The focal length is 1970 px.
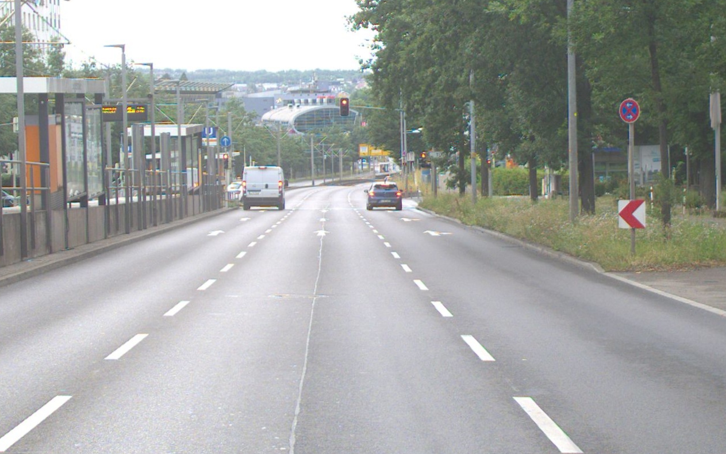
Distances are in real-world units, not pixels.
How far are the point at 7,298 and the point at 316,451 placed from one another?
1545 cm

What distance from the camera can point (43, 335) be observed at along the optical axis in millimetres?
20005

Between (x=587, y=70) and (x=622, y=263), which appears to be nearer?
(x=622, y=263)

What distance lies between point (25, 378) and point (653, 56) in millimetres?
24242

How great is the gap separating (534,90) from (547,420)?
3573 centimetres

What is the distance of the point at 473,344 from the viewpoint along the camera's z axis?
63.4 feet

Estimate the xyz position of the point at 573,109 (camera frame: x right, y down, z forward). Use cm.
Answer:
(501, -277, 4675)

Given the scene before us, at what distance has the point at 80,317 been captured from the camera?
22.7m

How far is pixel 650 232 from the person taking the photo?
125 ft

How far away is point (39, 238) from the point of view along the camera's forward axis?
35.3m

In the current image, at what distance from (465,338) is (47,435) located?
843 cm

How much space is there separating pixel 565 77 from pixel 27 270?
767 inches

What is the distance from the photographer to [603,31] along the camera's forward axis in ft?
120

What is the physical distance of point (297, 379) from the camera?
15838mm

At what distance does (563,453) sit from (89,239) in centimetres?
3132

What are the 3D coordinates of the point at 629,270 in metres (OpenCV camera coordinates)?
(4.60, 0.74, 34.00)

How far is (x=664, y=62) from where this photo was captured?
38200mm

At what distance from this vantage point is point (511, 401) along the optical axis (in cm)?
1447

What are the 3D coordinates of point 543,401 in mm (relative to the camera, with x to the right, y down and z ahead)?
(1305, 1253, 14247)
